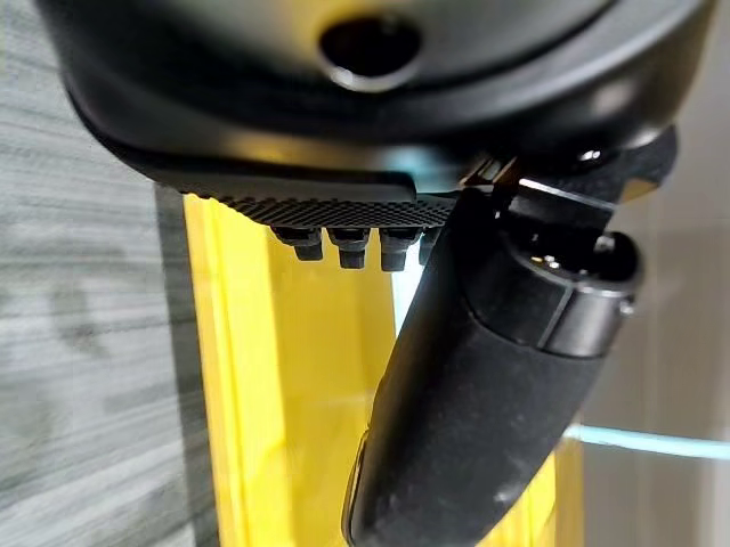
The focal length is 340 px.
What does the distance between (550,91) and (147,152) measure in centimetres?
6.5

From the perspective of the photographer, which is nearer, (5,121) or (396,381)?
(396,381)

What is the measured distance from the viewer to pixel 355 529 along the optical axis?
0.098 meters

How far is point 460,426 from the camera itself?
76 millimetres

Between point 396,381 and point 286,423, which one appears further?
point 286,423

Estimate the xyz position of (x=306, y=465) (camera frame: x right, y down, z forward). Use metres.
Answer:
(-0.128, 0.301, 0.588)

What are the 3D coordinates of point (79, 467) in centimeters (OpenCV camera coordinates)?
(-43.2, 25.8, 49.4)

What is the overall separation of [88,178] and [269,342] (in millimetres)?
356

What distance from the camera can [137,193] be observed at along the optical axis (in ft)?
1.829

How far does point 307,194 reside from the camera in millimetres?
73

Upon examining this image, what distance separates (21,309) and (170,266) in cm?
19.3

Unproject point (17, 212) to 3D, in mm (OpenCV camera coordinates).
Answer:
(-475, -97, 449)

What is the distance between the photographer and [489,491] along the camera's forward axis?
0.081 meters

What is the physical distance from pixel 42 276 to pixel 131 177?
190 mm

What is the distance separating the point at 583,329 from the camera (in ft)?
0.204

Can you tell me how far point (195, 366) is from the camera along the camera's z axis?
624 millimetres

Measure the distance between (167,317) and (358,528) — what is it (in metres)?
0.610

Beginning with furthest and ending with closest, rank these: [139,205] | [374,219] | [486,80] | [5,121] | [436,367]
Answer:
[139,205] > [5,121] > [374,219] > [436,367] > [486,80]

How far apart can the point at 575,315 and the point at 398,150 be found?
0.136 feet

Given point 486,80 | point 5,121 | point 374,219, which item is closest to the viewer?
point 486,80

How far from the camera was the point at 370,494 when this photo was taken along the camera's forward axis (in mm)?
93

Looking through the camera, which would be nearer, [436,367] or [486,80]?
[486,80]

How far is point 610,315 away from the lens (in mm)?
61
